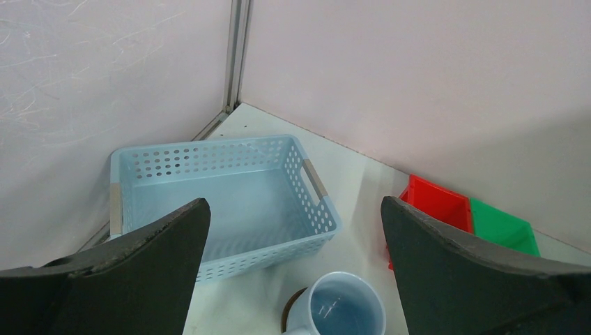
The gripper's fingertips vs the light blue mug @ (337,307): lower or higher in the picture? higher
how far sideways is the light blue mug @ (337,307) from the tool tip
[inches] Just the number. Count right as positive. +2.2
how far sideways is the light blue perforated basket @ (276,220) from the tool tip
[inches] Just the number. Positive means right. -1.4
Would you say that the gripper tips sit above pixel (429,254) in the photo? yes
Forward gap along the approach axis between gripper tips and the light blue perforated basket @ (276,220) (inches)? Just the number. 7.4
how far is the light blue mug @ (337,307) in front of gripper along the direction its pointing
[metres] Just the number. 0.035
